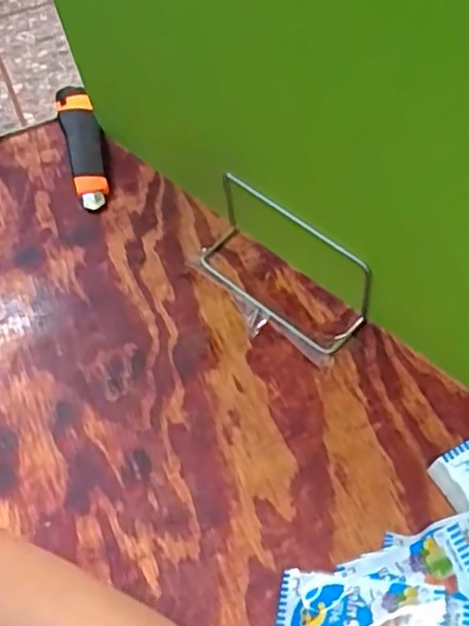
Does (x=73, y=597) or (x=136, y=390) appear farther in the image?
(x=136, y=390)

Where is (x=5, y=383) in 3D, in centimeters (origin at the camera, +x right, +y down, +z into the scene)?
(-18.6, 5.7, 54.9)

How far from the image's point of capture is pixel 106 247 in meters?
0.617

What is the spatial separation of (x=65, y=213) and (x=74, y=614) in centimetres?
42.8

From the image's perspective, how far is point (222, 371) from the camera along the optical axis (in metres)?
0.535

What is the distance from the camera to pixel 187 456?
496 mm

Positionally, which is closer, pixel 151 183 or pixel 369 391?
pixel 369 391

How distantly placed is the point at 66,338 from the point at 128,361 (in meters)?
0.061

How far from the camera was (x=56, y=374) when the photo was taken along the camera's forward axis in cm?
54.8

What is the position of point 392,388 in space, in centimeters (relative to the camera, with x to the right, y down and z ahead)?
(12.3, 5.9, 50.8)

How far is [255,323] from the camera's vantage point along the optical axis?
548 millimetres

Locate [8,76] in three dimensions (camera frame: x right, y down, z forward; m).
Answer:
(-0.630, -0.659, 1.902)

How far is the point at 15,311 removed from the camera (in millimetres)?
587

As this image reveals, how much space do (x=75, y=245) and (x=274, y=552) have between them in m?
0.332

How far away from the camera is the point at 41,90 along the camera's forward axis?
1.825 meters

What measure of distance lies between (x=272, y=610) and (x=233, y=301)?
0.809 ft

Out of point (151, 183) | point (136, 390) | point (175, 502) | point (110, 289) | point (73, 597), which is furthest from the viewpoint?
point (151, 183)

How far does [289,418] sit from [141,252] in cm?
20.6

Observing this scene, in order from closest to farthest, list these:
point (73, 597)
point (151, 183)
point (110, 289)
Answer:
point (73, 597), point (110, 289), point (151, 183)

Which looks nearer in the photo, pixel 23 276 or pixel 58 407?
pixel 58 407

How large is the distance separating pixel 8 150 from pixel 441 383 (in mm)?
492

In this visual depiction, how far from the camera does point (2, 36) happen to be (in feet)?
6.620

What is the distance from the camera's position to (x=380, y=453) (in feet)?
1.581
